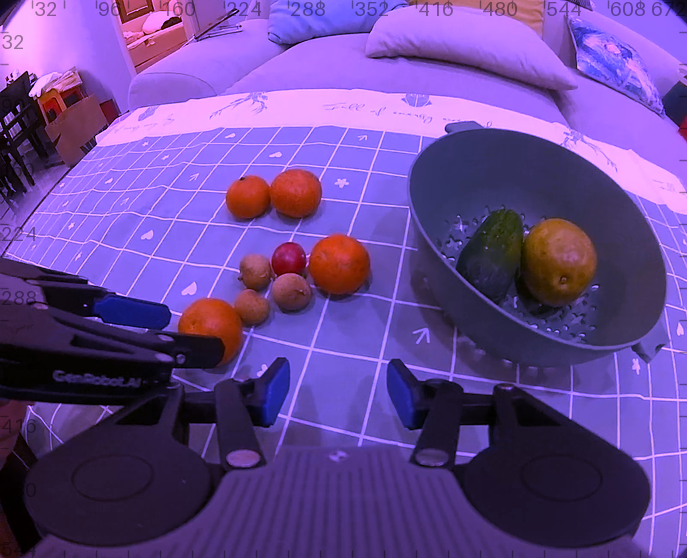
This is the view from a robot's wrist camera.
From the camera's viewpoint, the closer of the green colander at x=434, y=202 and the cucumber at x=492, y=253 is the cucumber.
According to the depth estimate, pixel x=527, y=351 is 140 mm from the camera.
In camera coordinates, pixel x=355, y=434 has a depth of 178 mm.
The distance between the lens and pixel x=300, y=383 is 200 mm.
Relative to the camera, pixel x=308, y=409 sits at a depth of 189 mm.
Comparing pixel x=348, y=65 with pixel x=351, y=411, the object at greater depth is pixel x=348, y=65.
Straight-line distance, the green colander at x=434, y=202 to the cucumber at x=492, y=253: 84 mm.
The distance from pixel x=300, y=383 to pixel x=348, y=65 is 612 mm.
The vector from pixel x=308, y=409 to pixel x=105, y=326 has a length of 127 mm.
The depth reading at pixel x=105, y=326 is 109 mm.
